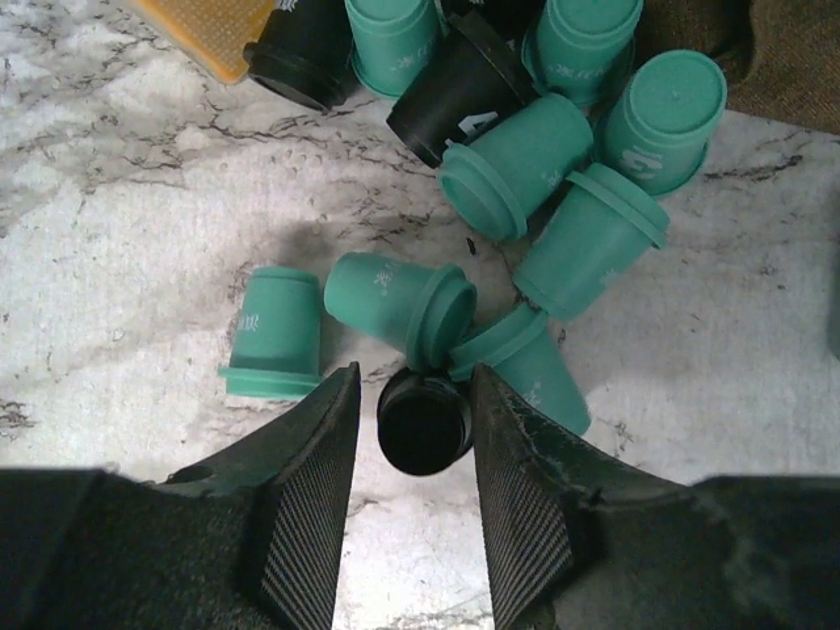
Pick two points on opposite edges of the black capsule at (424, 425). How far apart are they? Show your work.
Real size: about 2.8 cm
Endpoints: (424, 377), (424, 475)
Apparent size = 475 - 377 = 98 px
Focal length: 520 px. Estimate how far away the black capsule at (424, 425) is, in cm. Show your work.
Distance from the camera = focal length * real size / apparent size = 520 * 2.8 / 98 = 14.9 cm
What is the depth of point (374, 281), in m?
0.163
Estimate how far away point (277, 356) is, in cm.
16.4
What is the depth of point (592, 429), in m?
0.178
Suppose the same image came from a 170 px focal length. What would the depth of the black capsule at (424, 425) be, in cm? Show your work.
Distance from the camera = focal length * real size / apparent size = 170 * 2.8 / 98 = 4.9 cm
